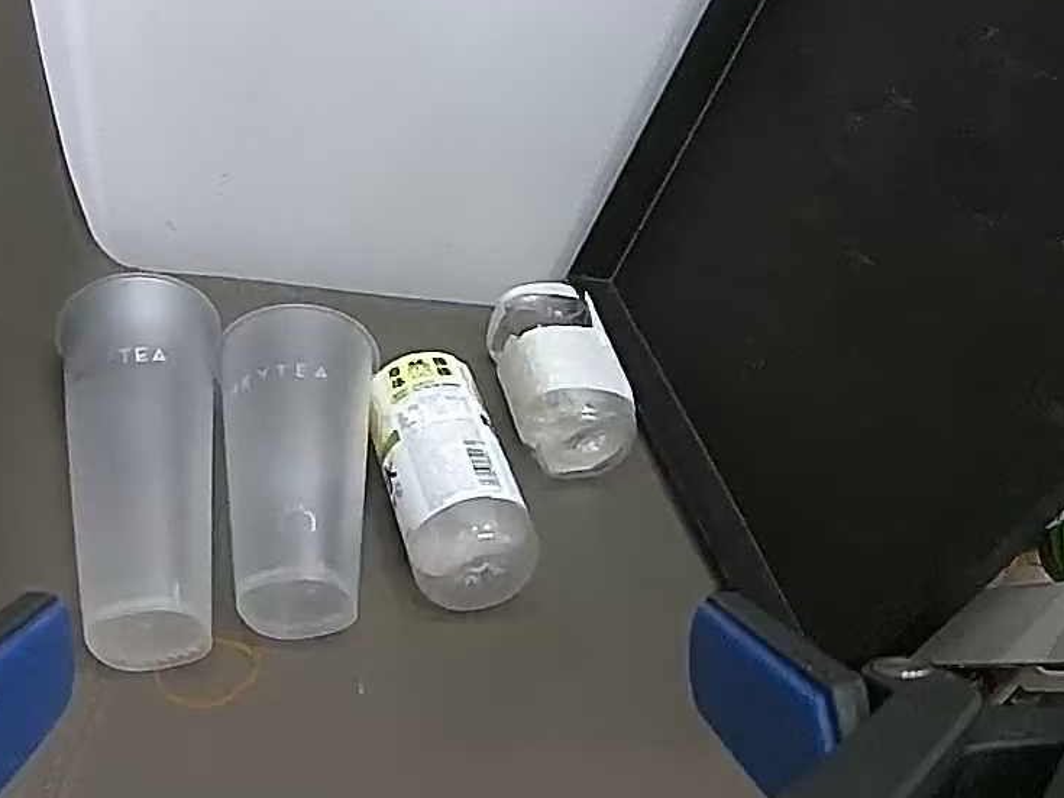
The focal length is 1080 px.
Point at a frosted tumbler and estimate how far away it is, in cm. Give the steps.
Position in the image: (135, 335)
Edges: (70, 472), (212, 472)
Apparent size = 212 - 70 = 142 px
Real size ≈ 6.4 cm
Depth = focal length * real size / apparent size = 1080 * 6.4 / 142 = 48.7 cm
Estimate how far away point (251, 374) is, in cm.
51.2
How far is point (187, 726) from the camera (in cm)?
41.6
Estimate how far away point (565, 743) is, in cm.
44.9
